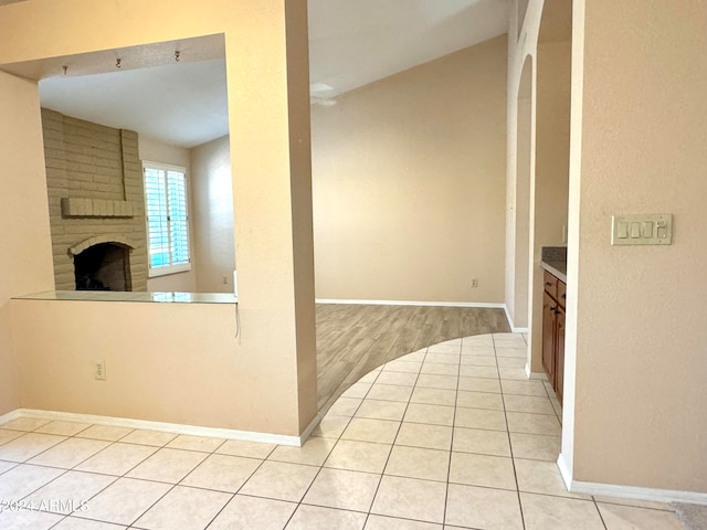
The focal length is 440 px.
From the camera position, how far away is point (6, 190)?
105 inches

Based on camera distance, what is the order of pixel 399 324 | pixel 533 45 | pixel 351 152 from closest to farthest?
pixel 533 45 < pixel 399 324 < pixel 351 152

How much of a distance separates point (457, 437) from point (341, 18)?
12.0 ft

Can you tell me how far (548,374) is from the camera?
9.84ft

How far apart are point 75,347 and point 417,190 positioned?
448 cm

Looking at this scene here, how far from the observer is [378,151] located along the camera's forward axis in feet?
20.0

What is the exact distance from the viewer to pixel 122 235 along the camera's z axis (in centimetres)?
559

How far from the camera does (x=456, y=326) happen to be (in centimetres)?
494

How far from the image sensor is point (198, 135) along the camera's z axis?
258 inches

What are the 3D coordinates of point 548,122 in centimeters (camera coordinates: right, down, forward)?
(135, -99, 304)

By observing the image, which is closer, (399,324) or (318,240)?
(399,324)

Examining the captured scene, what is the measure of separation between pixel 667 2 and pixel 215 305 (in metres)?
2.43

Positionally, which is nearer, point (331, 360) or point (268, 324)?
point (268, 324)

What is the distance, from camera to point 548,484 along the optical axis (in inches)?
78.2

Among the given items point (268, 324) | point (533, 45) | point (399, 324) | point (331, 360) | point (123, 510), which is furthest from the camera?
point (399, 324)

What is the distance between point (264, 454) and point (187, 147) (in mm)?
5959

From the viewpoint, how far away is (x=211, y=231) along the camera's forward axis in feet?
23.5

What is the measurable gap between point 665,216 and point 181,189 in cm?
664

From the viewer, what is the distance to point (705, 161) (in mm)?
1695

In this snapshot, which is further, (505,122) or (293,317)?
(505,122)

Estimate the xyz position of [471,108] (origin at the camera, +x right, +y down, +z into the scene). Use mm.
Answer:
(1544, -2052, 5750)

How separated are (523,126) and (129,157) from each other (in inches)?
188

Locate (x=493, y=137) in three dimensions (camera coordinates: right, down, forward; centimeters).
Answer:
(182, -166, 570)
